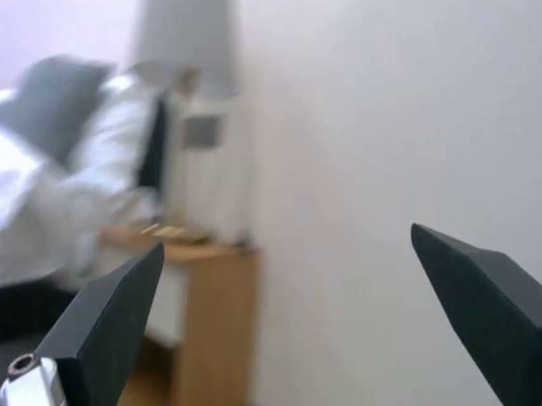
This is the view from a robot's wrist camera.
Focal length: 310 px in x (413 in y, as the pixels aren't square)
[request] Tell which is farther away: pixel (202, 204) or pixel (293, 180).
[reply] Pixel (202, 204)
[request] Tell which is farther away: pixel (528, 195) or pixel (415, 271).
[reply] Pixel (415, 271)
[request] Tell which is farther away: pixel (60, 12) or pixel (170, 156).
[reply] Pixel (60, 12)
